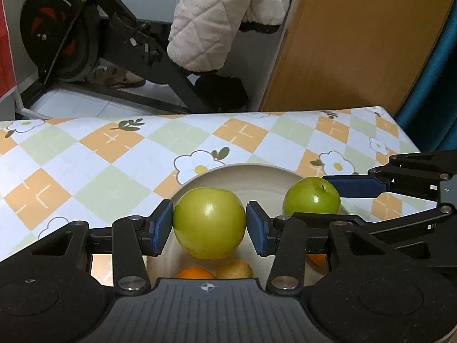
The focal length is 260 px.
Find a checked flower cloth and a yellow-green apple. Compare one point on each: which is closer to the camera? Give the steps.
Checked flower cloth: pixel (75, 173), depth ≈ 24.1 cm
Yellow-green apple: pixel (209, 215), depth ≈ 14.1 cm
Comparison: 14.1 < 24.1
Answer: yellow-green apple
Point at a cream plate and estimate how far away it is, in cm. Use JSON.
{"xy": [249, 175], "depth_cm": 25.0}
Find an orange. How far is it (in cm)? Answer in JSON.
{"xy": [195, 273], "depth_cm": 16.2}
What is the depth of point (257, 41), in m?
1.047
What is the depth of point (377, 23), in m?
0.382
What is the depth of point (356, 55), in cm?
43.9
